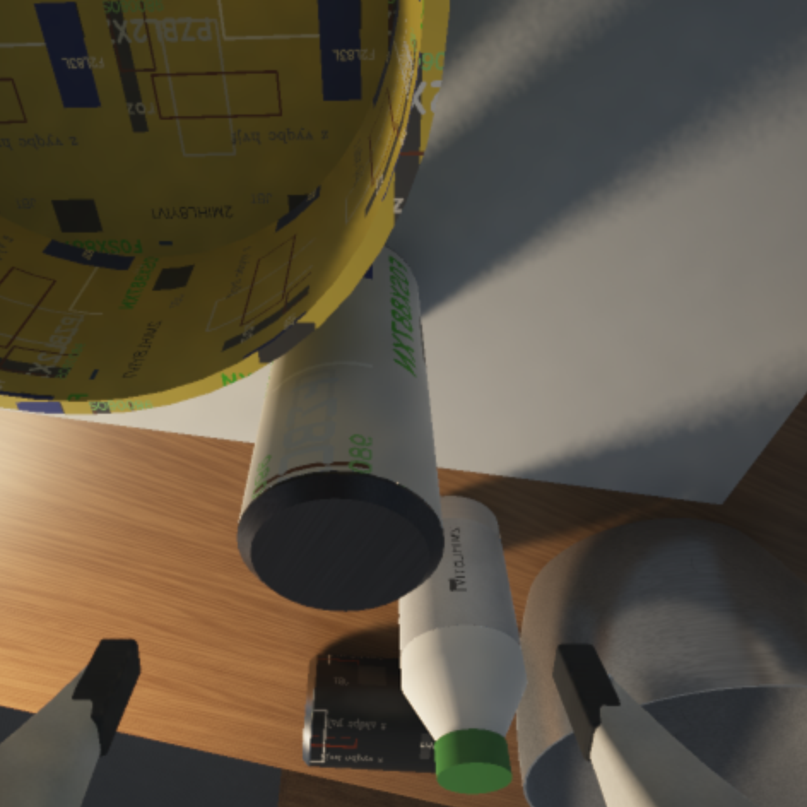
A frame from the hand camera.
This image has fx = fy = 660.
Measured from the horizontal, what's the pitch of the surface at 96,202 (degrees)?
0
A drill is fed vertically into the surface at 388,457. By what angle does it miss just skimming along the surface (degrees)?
0
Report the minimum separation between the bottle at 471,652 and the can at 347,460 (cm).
10
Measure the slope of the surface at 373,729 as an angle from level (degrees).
47
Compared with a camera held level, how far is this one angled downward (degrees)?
51
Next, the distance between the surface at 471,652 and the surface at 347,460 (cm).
16
